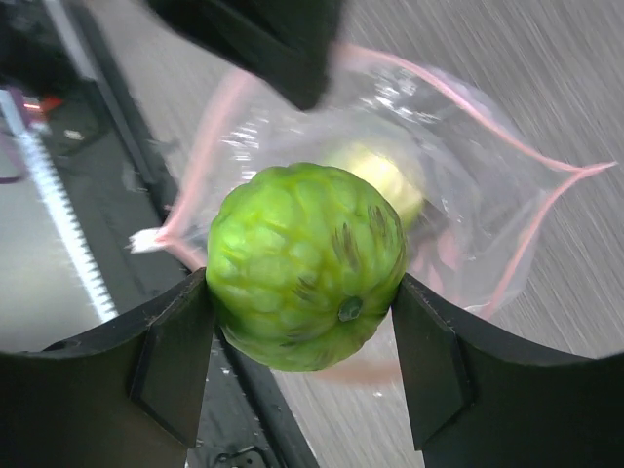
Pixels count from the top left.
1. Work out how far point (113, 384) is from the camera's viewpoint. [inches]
Around 2.6 in.
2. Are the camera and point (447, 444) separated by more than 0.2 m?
No.
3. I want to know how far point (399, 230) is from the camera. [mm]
Approximately 128 mm.
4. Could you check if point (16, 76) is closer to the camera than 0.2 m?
No.
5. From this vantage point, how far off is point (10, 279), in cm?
Roughly 48.8 cm from the viewpoint.
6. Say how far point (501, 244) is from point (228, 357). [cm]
approx 31.4 cm
